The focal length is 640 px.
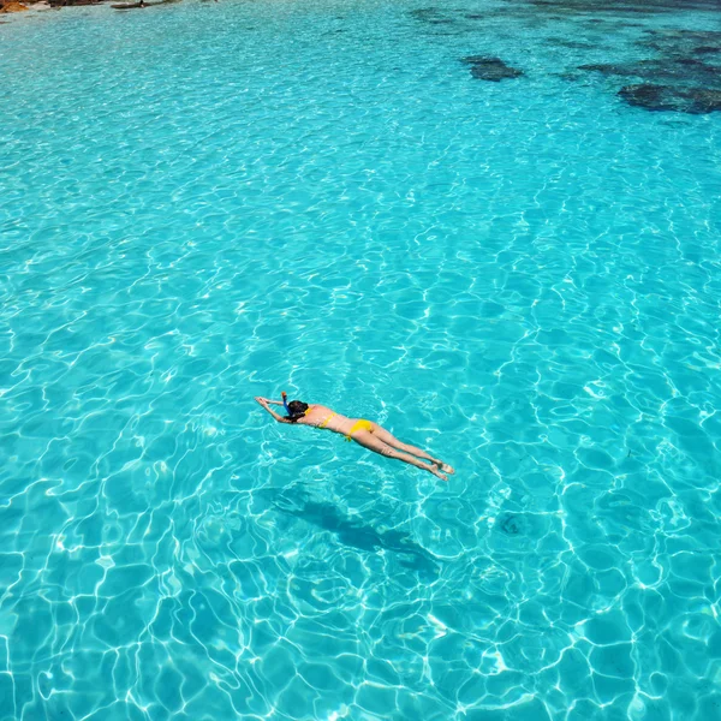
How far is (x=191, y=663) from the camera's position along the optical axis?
6.20m

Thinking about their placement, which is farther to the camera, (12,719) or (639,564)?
(639,564)

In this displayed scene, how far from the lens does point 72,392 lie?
938 cm

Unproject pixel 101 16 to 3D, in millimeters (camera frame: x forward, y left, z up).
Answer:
(34094, 13749, 18278)

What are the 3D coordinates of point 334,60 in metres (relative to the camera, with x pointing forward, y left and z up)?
(24.45, 0.98, 11.42)

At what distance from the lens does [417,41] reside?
27094 mm

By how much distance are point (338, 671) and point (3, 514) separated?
4.43 metres

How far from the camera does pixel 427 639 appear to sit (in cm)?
633

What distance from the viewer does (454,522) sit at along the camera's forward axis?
24.5 feet

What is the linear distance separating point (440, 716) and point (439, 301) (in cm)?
686

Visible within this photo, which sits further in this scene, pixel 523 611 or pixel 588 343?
pixel 588 343

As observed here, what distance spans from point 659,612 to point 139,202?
12782 mm

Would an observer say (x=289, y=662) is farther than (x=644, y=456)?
No

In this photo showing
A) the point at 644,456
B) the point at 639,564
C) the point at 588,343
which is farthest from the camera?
the point at 588,343

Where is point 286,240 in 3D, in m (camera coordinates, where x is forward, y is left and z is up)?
(12.91, 1.49, 2.40)

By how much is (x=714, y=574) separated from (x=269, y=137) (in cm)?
1496

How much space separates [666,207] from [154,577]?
12450 millimetres

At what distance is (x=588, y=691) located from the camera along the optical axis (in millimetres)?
5891

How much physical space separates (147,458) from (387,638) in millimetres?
3943

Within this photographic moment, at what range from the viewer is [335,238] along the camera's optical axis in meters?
13.0

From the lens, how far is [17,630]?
21.2ft

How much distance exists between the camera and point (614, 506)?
7.59 metres

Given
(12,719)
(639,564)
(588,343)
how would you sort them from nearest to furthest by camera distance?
(12,719) → (639,564) → (588,343)
